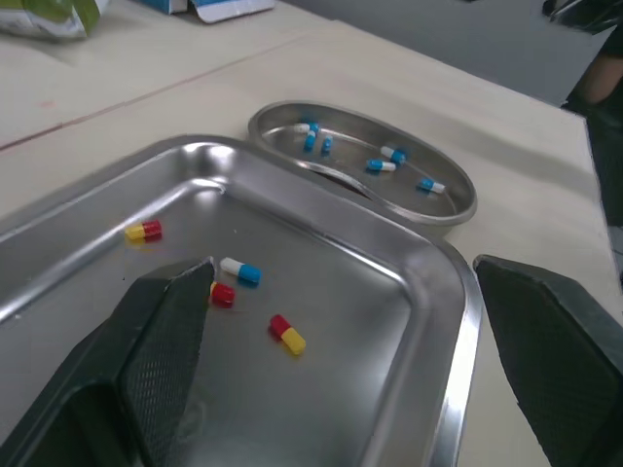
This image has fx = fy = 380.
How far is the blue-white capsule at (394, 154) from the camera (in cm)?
32.6
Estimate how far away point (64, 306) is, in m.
0.169
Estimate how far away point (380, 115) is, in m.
0.398
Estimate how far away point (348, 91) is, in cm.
43.0
